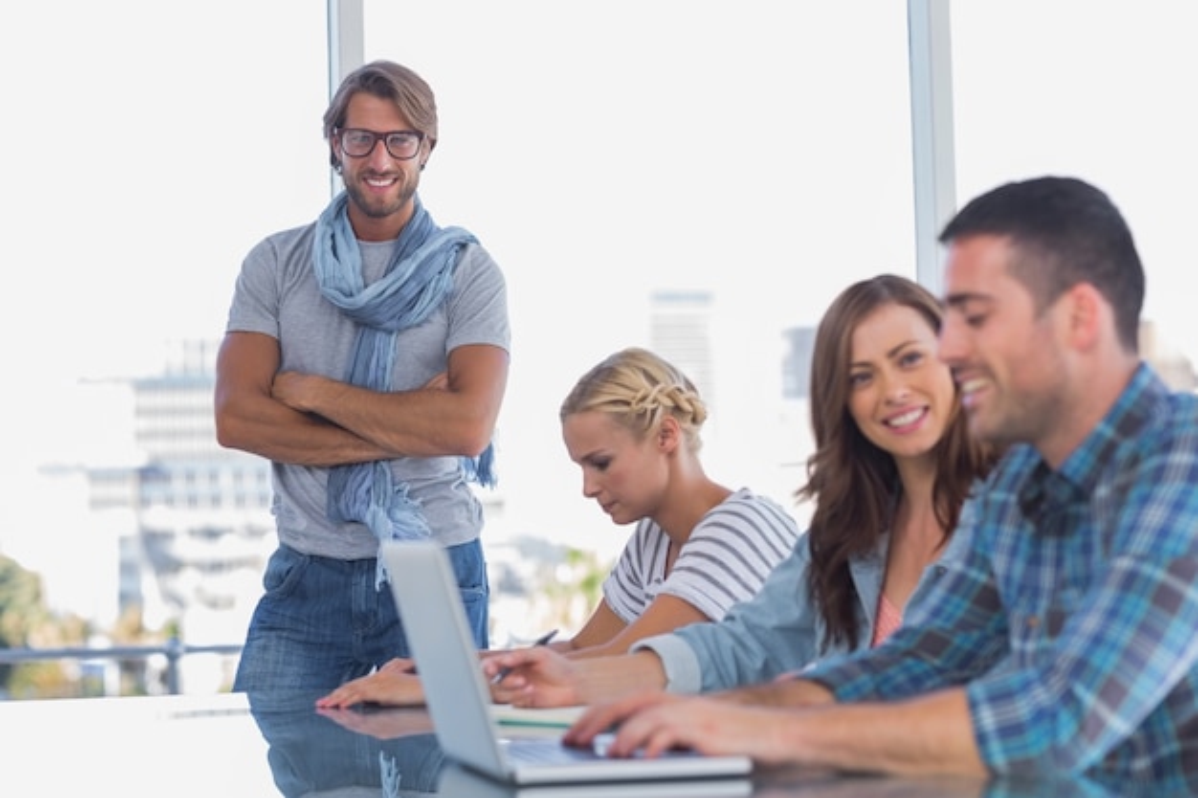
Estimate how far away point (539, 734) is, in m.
3.363
